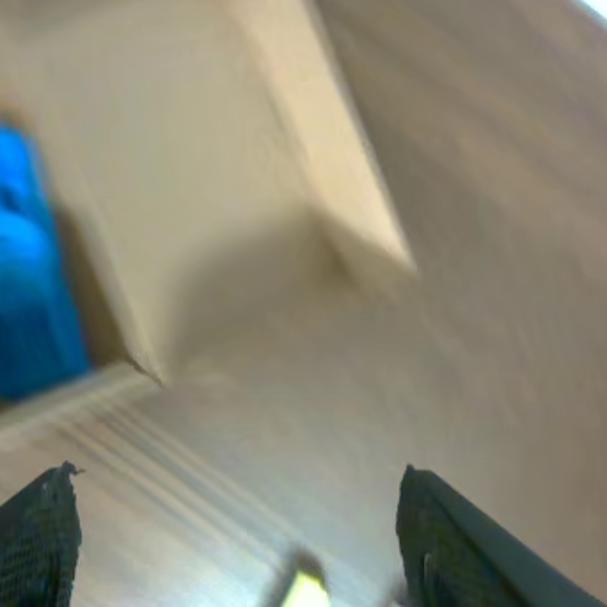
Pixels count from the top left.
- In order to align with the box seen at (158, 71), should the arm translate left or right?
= left
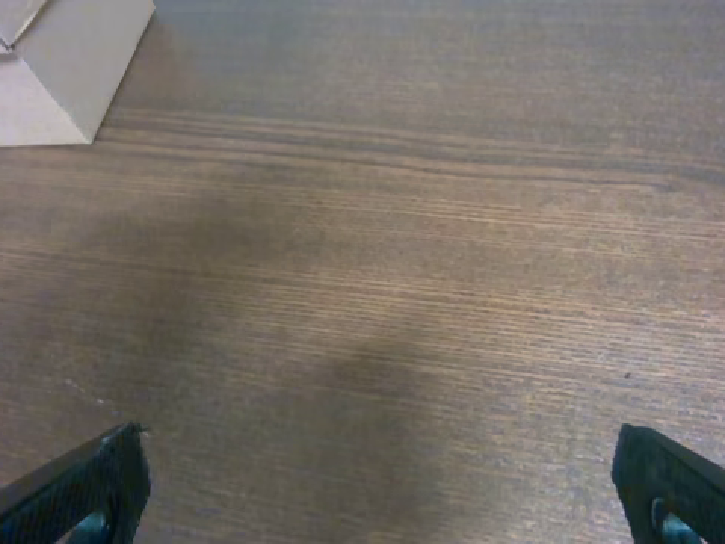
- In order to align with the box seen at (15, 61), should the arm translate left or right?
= left
